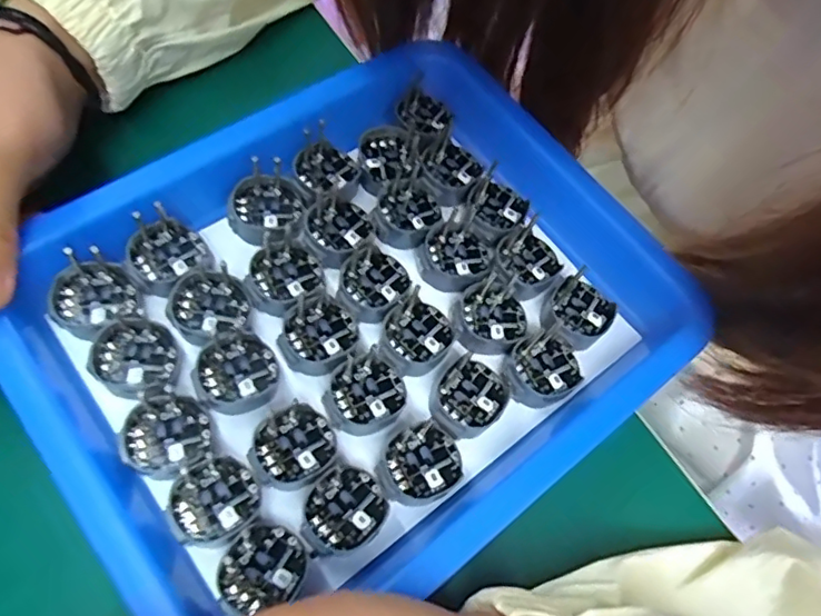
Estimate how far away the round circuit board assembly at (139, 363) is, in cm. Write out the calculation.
Opposite edges: (88, 358), (181, 358)
True span ~ 3.2 cm
Apparent span = 181 - 88 = 93 px
Focal length ~ 620 px
Depth = focal length * true span / apparent span = 620 * 3.2 / 93 = 21.3 cm
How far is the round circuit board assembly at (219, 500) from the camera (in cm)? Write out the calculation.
Opposite edges: (167, 502), (260, 502)
True span ~ 3.0 cm
Apparent span = 260 - 167 = 93 px
Depth = focal length * true span / apparent span = 620 * 3.0 / 93 = 20.0 cm
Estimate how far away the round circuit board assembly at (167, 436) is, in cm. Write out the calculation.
Opposite edges: (120, 439), (214, 439)
True span ~ 3.1 cm
Apparent span = 214 - 120 = 94 px
Depth = focal length * true span / apparent span = 620 * 3.1 / 94 = 20.4 cm
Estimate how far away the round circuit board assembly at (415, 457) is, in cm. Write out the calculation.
Opposite edges: (381, 482), (454, 440)
True span ~ 2.9 cm
Apparent span = sqrt((454 - 381)**2 + (482 - 440)**2) = 84 px
Depth = focal length * true span / apparent span = 620 * 2.9 / 84 = 21.4 cm
